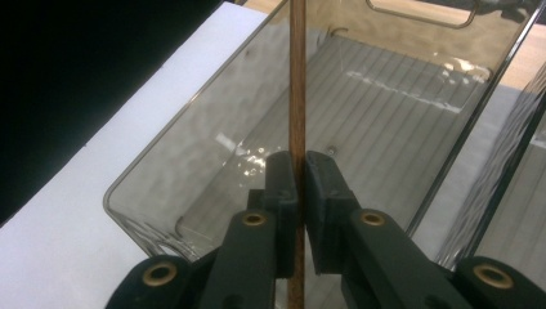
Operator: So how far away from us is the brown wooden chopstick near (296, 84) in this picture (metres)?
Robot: Approximately 0.106 metres.
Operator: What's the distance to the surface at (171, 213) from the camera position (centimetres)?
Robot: 22.5 centimetres from the camera.
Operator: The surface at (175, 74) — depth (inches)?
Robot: 12.8 inches or so.
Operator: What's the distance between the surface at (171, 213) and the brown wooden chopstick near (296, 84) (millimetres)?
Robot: 166 millimetres or so.
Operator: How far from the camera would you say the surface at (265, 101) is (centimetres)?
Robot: Maybe 25.6 centimetres.
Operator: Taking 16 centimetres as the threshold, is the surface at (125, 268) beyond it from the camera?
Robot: yes
